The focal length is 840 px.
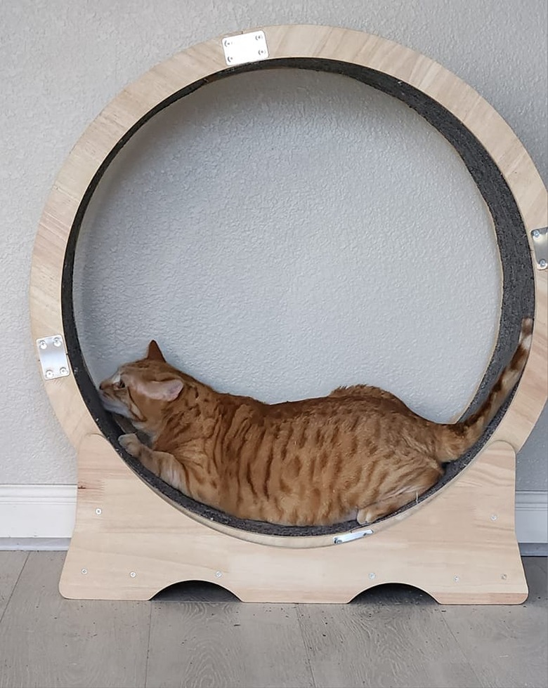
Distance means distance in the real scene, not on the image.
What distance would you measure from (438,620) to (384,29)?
3.43 ft

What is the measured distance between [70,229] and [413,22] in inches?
29.8

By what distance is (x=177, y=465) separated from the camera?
149 centimetres

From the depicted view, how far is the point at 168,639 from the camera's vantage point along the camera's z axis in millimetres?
1240

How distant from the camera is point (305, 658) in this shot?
1.21 m

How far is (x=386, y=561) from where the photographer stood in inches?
54.2

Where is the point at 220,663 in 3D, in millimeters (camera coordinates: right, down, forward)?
(-75, 448, 1181)

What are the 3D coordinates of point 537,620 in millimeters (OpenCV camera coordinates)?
(423, 444, 1350)

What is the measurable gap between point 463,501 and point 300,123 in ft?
2.51

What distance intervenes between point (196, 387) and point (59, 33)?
0.69 meters

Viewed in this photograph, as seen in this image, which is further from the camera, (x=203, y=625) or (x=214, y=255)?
(x=214, y=255)

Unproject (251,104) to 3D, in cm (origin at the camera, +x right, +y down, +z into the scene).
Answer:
(-4, -46, 160)

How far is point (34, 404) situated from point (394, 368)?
71cm

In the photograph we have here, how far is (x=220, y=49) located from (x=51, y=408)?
747mm

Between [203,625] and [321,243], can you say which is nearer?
[203,625]

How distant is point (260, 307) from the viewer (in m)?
1.66

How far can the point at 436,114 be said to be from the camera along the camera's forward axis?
1.42 m

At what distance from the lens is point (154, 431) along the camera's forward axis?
5.14 ft

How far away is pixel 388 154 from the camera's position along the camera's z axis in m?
1.63

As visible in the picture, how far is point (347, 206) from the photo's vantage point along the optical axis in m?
1.64
